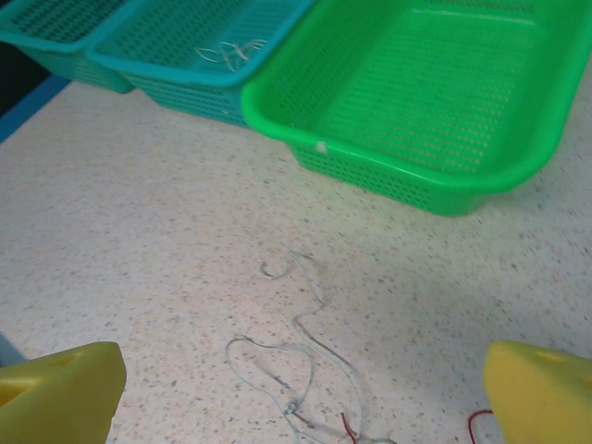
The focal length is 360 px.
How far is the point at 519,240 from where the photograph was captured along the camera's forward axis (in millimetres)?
311

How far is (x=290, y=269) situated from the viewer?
34.3cm

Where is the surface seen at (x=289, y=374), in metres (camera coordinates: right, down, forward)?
(-0.007, 0.121, 0.295)

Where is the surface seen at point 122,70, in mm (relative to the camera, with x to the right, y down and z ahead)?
(-197, -175, 404)

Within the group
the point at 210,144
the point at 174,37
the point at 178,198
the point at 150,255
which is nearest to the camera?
the point at 150,255

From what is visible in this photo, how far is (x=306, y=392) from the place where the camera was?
284 mm

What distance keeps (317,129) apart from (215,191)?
13.9 centimetres

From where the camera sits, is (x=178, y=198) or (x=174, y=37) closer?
(x=178, y=198)

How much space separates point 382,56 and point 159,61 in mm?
309

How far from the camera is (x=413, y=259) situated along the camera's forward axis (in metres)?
0.322

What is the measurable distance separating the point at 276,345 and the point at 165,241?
0.172 metres

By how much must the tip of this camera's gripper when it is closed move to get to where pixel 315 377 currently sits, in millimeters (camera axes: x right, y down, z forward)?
(13, 87, 196)

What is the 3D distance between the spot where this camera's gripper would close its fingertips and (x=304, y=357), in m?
0.219

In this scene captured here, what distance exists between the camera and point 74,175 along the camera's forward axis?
0.483 metres

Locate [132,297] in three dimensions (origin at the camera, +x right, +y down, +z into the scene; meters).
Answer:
(-0.166, 0.072, 0.364)

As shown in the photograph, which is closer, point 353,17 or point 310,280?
point 310,280

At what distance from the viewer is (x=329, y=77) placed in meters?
0.430

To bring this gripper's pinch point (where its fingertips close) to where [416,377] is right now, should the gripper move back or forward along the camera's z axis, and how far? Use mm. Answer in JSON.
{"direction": "forward", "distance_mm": 181}

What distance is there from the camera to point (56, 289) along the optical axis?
1.276ft

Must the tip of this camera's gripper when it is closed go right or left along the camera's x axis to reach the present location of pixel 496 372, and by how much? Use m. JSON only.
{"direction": "right", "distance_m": 0.048}

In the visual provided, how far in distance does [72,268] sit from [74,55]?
0.280 meters

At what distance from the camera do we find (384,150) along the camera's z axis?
0.386 meters

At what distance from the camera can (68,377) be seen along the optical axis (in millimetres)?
74

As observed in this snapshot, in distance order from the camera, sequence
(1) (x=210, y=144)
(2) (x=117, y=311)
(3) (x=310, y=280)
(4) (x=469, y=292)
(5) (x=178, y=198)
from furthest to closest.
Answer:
(1) (x=210, y=144)
(5) (x=178, y=198)
(2) (x=117, y=311)
(3) (x=310, y=280)
(4) (x=469, y=292)

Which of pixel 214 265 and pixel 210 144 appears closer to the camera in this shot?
pixel 214 265

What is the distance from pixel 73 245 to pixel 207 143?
0.650 feet

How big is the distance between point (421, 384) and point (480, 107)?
294mm
